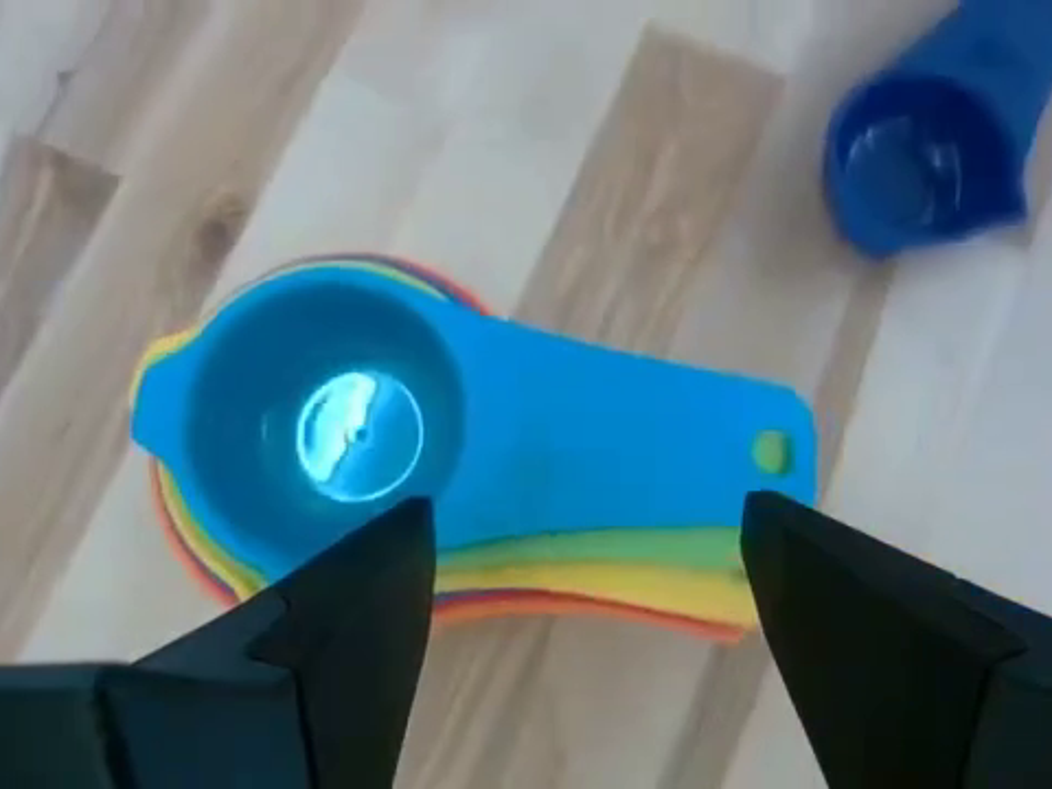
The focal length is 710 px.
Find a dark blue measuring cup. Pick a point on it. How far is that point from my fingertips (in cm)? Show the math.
Where the fingertips would meet: at (587, 523), depth ≈ 11.0 cm
Dark blue measuring cup: at (932, 132), depth ≈ 21.6 cm
Ahead = object depth - fingertip depth = 21.6 - 11.0 = 10.6 cm
Right of the fingertips ≈ 11.6 cm
Down from the fingertips ≈ -10.1 cm
Distance = √(ahead² + right² + down²) = √(10.6² + 11.6² + (-10.1)²) = 18.7 cm
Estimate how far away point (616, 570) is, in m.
0.147
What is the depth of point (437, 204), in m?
0.225
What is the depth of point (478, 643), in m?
0.206
